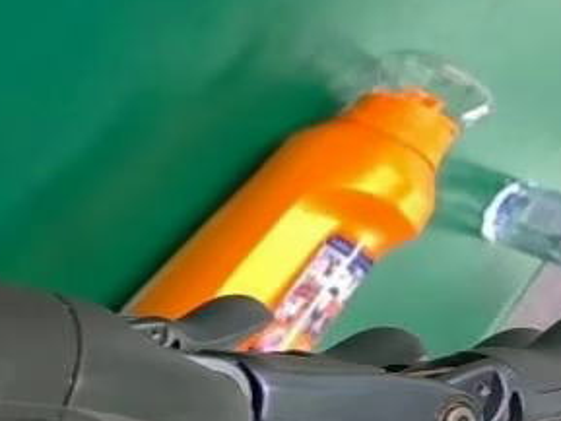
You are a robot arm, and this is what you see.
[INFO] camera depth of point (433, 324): 534 millimeters.
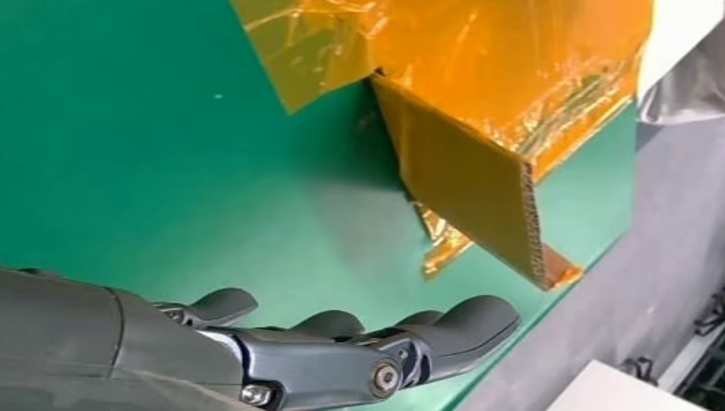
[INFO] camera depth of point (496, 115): 486 millimeters.
